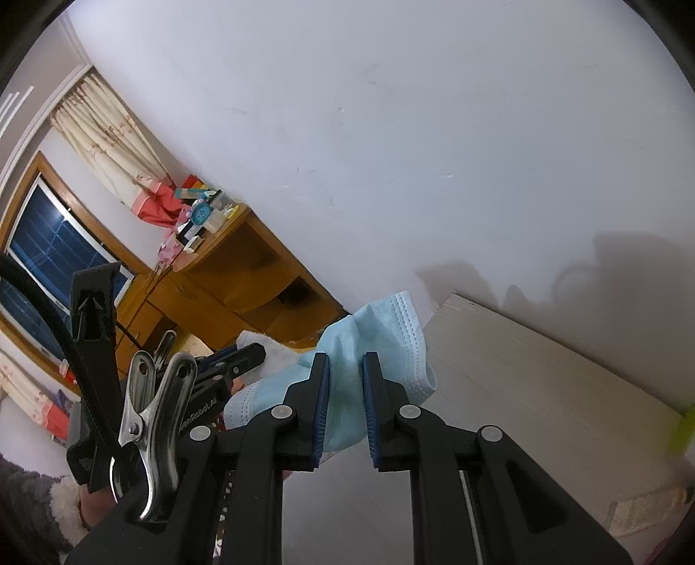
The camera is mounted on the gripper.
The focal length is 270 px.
How far away from the viewer does the point at <478, 307> sit? Use cm. Roughly is fine.
Answer: 28
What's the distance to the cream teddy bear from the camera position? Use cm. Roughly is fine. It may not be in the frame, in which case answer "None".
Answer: None
